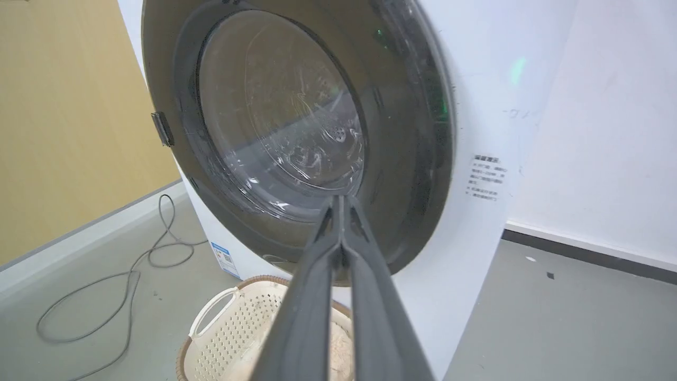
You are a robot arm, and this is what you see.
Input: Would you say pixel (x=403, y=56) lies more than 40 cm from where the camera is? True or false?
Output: false
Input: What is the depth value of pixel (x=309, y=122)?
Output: 37.9 cm
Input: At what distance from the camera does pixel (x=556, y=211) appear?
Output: 72.2 cm
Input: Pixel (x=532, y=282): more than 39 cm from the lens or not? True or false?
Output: true
